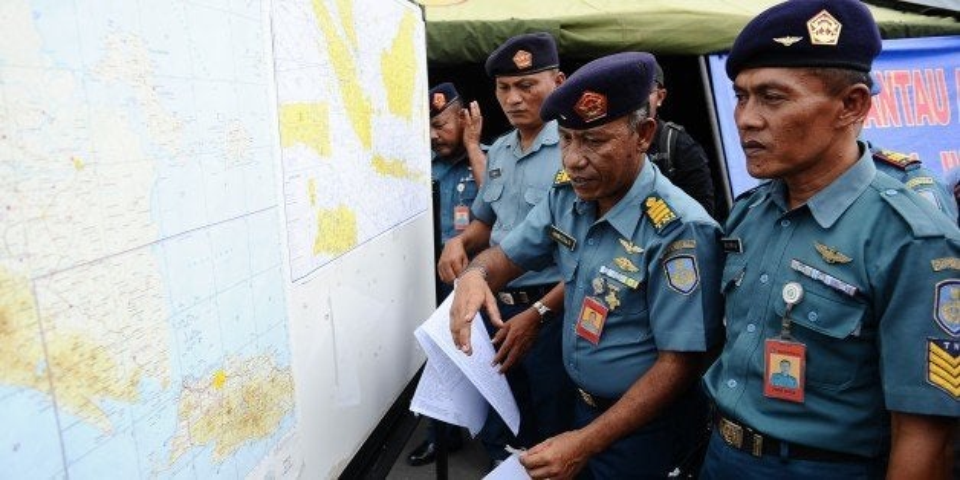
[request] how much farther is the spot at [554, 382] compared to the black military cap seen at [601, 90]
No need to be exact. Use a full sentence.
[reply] The additional distance from the camera to the spot at [554, 382], beyond the black military cap seen at [601, 90], is 639 millimeters.
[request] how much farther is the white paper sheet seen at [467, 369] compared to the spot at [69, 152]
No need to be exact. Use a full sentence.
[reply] The additional distance from the camera to the white paper sheet seen at [467, 369], beyond the spot at [69, 152], is 667 millimeters.
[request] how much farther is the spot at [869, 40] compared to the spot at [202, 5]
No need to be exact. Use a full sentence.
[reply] The additional distance from the camera to the spot at [869, 40], beyond the spot at [202, 5], is 159 millimeters.
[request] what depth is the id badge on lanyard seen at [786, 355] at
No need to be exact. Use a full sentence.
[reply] Relative to the camera, the id badge on lanyard seen at [786, 355] sits at a depth of 1148 millimeters.
